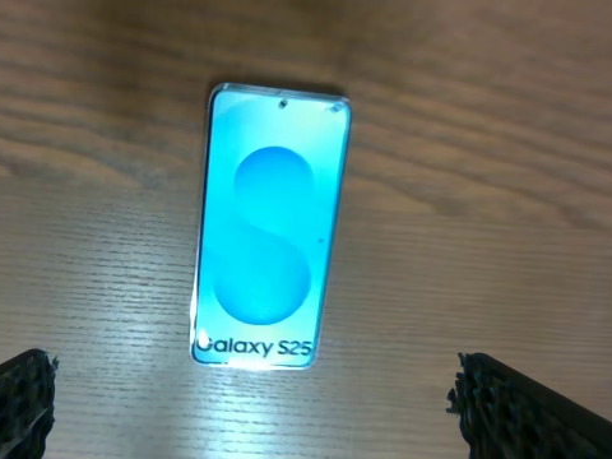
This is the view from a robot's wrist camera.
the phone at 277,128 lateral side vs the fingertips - right
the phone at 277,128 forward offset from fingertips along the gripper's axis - 5.1in
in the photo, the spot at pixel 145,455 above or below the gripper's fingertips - below
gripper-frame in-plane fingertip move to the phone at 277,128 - 0.5in right, 1.1in up
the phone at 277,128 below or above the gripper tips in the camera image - above
